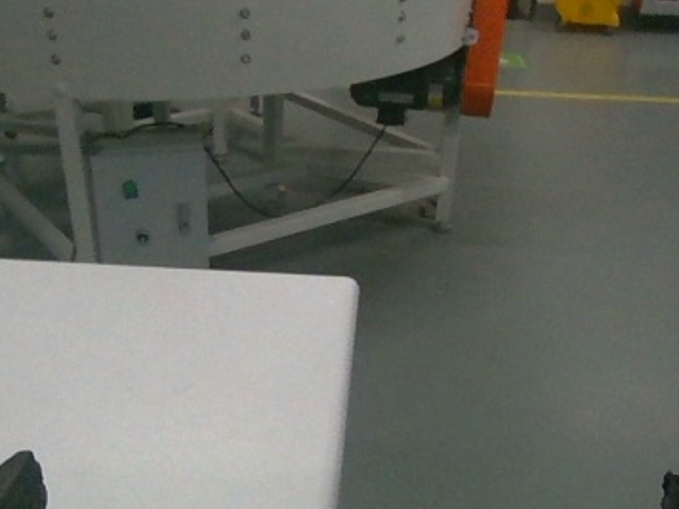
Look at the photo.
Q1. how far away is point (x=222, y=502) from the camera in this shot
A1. Looks like 0.43 m.

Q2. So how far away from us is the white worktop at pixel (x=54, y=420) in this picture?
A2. It's about 0.49 m away.

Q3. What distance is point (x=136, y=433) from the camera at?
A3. About 0.48 m from the camera.

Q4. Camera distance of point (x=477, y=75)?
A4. 2.09 m or so.

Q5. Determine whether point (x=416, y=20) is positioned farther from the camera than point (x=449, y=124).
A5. No.

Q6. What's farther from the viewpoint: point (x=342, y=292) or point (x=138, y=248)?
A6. I think point (x=138, y=248).

